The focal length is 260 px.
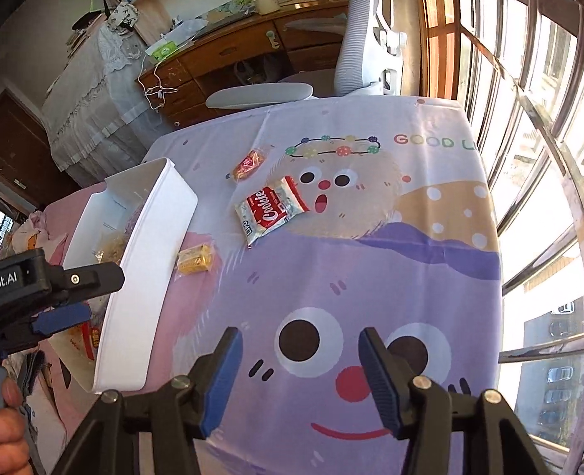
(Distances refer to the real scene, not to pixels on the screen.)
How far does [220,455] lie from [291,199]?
30.1cm

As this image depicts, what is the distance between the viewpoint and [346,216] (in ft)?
0.898

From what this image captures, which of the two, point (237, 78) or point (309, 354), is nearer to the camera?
point (309, 354)

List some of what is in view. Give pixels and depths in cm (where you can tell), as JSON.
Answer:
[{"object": "small orange-red pack", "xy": [249, 164], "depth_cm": 34.4}, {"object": "yellow pack", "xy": [195, 259], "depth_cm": 29.5}, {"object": "wooden desk", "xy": [237, 57], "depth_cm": 91.0}, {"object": "grey office chair", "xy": [358, 41]}, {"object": "white bin", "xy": [145, 246], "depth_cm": 27.2}]

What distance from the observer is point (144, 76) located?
3.224ft

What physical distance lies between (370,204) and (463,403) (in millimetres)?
234

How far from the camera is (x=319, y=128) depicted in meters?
0.358

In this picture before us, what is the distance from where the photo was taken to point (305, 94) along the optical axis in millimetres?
423

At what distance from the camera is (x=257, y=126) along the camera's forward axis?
413mm

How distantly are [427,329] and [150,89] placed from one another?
153.2 centimetres

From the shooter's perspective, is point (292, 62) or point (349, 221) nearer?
point (349, 221)

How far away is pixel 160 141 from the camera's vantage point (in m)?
0.545

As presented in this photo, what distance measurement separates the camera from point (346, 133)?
33.6 cm

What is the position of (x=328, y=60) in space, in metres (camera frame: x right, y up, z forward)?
(0.140, 0.724, 0.852)

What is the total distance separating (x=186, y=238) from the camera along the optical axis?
1.125 ft

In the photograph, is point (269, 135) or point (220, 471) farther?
point (269, 135)

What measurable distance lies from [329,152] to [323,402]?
29.4 centimetres

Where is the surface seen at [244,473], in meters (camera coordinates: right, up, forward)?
(-0.053, -0.238, 0.175)
